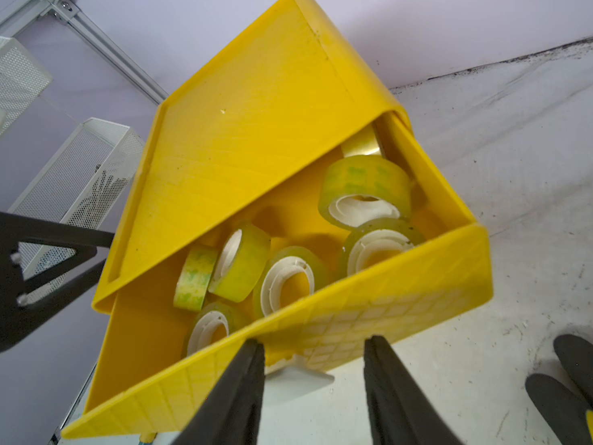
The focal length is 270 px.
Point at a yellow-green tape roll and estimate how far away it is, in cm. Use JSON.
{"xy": [365, 189], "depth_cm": 12.0}
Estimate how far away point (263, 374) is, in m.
0.095
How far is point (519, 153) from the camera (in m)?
0.294
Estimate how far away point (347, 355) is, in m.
0.116
